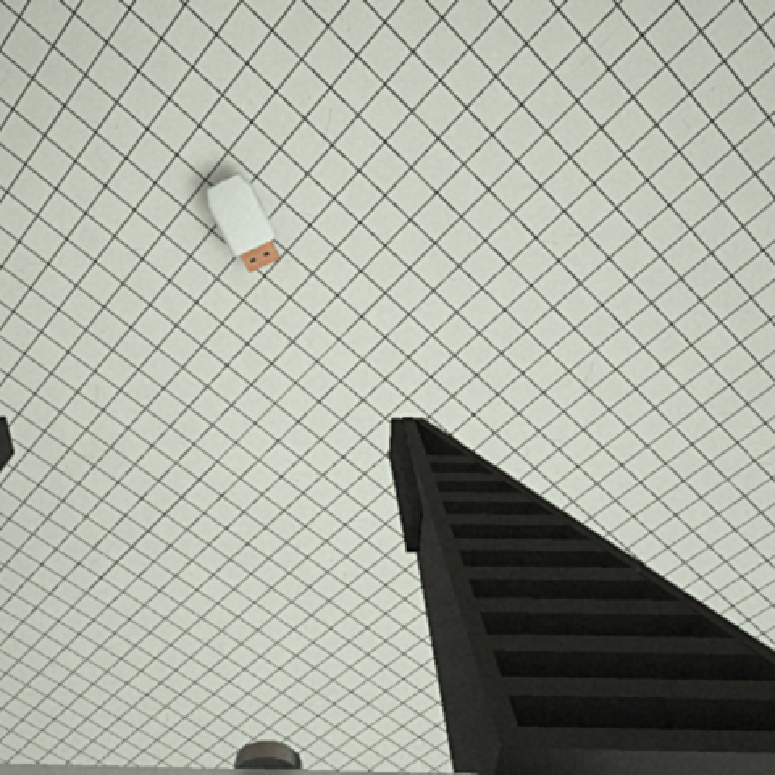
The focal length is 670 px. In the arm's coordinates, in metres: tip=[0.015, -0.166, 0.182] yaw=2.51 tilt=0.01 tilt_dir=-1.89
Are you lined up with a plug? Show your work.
Plug: pixel (242, 222)
Where the gripper would land: (262, 226)
Gap right in the picture ≈ -0.008 m
Gap up in the picture ≈ 0.001 m
Picture right, in the arm's axes = (cos(yaw), sin(yaw)) = (cos(2.51), sin(2.51)) = (-0.807, 0.590)
Picture up, in the arm's axes = (-sin(yaw), cos(yaw)) = (-0.590, -0.807)
Move = gap right × picture right + gap up × picture up = -0.008 × (-0.807, 0.590) + 0.001 × (-0.590, -0.807) = (0.006, -0.006) m
New position = tip + move = (0.015, -0.166) + (0.006, -0.006) = (0.021, -0.172) m
Distance to move = √(0.006² + (-0.006)²) = 0.008 m
Lined up (within 0.02 m)? 0.008 < 0.02, so yes
